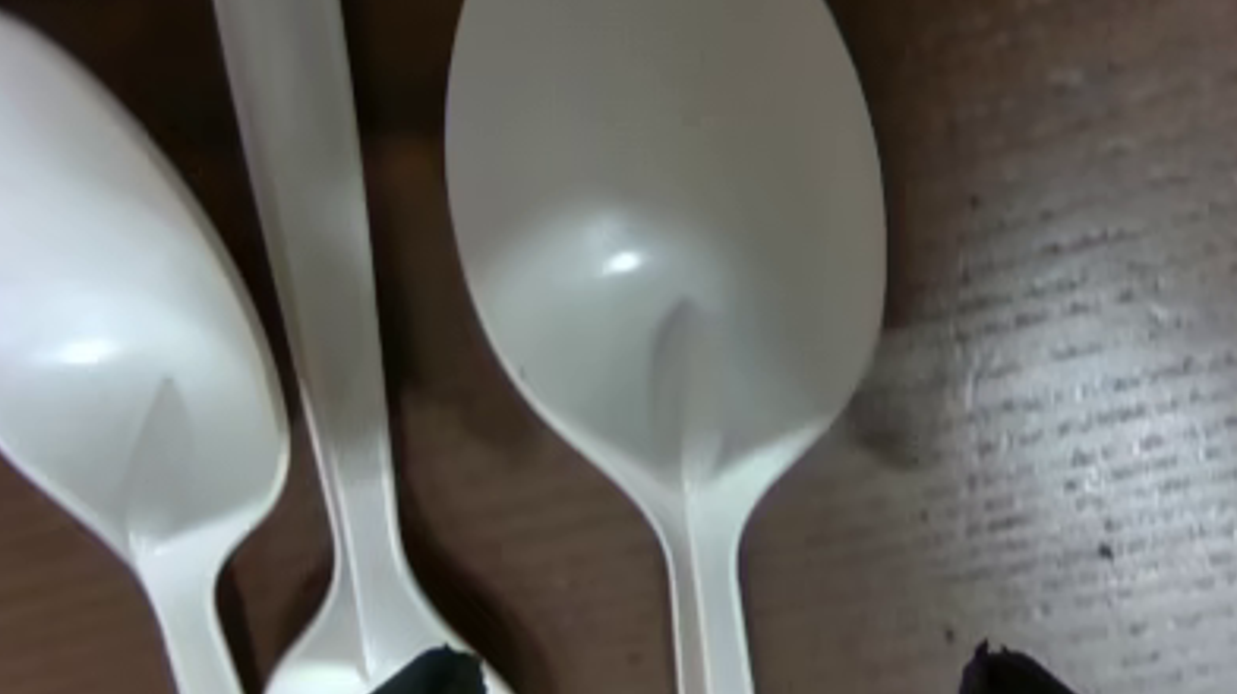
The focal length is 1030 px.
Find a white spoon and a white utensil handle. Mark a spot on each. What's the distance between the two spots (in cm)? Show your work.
White spoon: pixel (657, 124), depth ~ 8.7 cm
White utensil handle: pixel (714, 670), depth ~ 12.3 cm
Difference in the image plane ~ 5.8 cm
Depth difference = 12.3 - 8.7 = 3.6 cm
Total distance = sqrt(difference in the image plane**2 + depth difference**2) = sqrt(5.8**2 + 3.6**2) = 6.8 cm
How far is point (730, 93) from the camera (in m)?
0.086
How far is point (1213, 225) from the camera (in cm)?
9.4
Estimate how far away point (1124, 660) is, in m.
0.121
